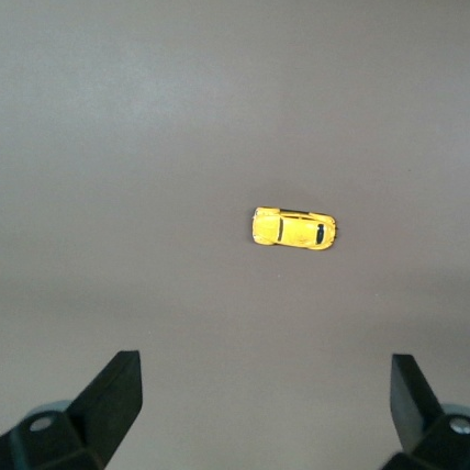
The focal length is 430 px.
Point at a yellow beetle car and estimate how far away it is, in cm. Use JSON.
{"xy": [311, 231], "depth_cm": 52.5}
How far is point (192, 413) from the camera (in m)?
0.59
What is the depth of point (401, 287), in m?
0.56
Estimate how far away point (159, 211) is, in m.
0.57
